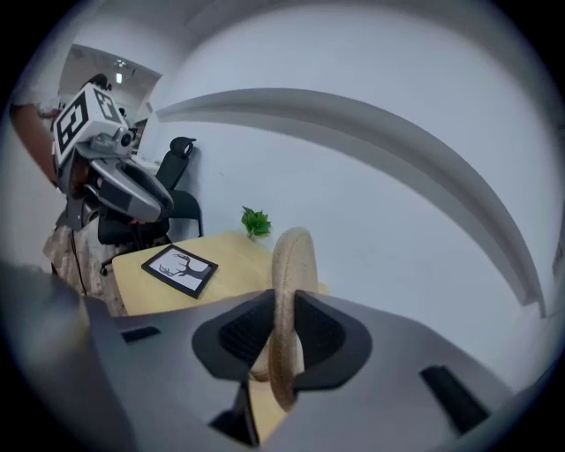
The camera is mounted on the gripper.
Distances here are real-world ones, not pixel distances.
[INFO] point-to-point distance the spot at <390, 292>–the spot at <288, 327>: 0.673m
[INFO] nearer to lens (the spot at <288, 327> / the spot at <346, 131>): The spot at <288, 327>
[INFO] the spot at <390, 292> observed depth: 0.497m
[INFO] depth at the spot at <369, 202>: 0.513m
